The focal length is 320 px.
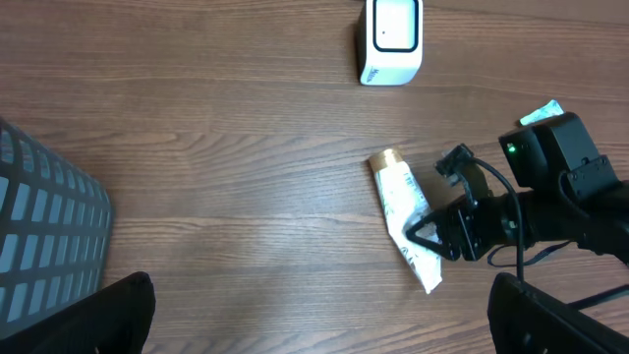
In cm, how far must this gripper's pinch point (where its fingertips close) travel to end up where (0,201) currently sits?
23.3

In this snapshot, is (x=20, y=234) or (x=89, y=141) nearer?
(x=20, y=234)

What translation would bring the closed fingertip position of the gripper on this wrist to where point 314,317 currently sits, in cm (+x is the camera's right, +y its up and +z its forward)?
(-0.1, -16.2, 35.2)

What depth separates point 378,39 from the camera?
473 mm

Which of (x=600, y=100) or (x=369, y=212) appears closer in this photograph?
(x=369, y=212)

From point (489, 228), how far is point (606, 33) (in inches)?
23.12

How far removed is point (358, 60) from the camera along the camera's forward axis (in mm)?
538

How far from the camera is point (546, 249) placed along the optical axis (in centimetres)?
49.5

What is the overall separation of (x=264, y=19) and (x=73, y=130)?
0.334m

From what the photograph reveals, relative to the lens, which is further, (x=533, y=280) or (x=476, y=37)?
(x=476, y=37)

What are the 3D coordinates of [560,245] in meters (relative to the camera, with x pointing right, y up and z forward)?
(0.369, -0.102, 0.476)

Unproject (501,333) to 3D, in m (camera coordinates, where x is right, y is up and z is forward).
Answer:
(0.048, -0.040, 0.082)

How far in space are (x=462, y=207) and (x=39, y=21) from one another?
64.9 cm

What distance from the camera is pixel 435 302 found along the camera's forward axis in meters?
0.477

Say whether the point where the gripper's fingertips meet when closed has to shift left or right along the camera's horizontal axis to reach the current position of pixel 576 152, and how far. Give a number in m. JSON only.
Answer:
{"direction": "right", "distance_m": 0.242}

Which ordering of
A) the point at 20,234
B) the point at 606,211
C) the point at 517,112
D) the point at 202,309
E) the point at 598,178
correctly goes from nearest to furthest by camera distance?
the point at 20,234 → the point at 606,211 → the point at 598,178 → the point at 202,309 → the point at 517,112

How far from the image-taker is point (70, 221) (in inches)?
11.78

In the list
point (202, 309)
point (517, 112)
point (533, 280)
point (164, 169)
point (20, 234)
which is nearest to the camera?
point (20, 234)

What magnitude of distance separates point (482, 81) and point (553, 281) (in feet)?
1.171

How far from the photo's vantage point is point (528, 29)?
0.609m

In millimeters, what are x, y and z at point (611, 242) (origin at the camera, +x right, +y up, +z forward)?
(241, -53, 257)

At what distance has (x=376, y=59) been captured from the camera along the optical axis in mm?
475

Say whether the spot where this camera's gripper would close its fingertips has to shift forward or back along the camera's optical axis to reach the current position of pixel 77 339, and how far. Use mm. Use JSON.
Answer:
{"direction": "back", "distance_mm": 28}

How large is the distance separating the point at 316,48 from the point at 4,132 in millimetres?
422

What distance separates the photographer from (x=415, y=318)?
1.534ft

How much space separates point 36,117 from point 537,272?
2.587 feet

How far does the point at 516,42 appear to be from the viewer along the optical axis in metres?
0.597
